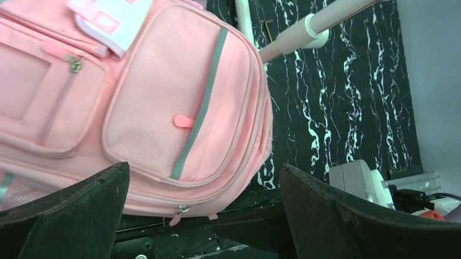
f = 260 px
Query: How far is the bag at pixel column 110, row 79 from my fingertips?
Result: The bag at pixel column 110, row 79 is 186 millimetres away.
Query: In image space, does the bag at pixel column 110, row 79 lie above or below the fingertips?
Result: The bag at pixel column 110, row 79 appears above the fingertips in the picture.
